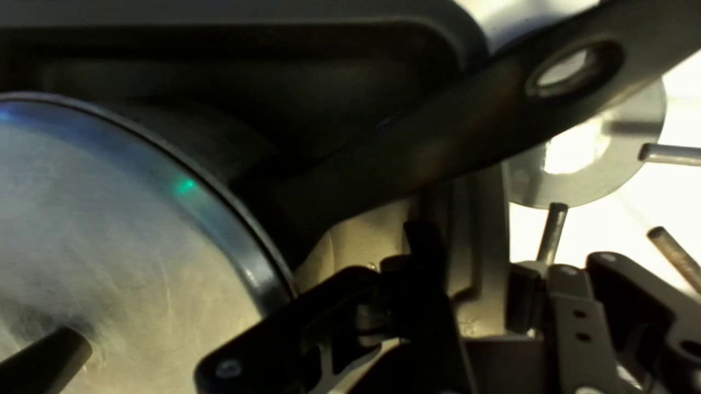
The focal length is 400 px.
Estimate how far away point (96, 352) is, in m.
0.135
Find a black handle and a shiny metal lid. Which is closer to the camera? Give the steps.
Black handle: pixel (495, 114), depth ≈ 8.3 cm
Shiny metal lid: pixel (137, 266), depth ≈ 11.5 cm
Compare the depths: 8.3 < 11.5
Answer: black handle
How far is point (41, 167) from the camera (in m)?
0.109
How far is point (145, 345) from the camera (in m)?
0.129
